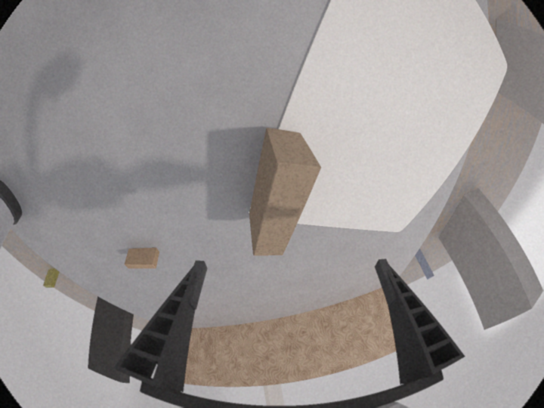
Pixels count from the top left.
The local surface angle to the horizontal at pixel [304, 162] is 88 degrees.
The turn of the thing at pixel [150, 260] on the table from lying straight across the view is 0 degrees.
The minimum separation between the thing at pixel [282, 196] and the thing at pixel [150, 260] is 5.8 inches.
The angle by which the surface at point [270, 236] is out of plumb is 90 degrees.
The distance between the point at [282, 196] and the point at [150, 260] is 8.4 inches.
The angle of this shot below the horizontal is 45 degrees.
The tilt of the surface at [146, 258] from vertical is 0 degrees.
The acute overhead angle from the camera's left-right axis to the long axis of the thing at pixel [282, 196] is 78 degrees.
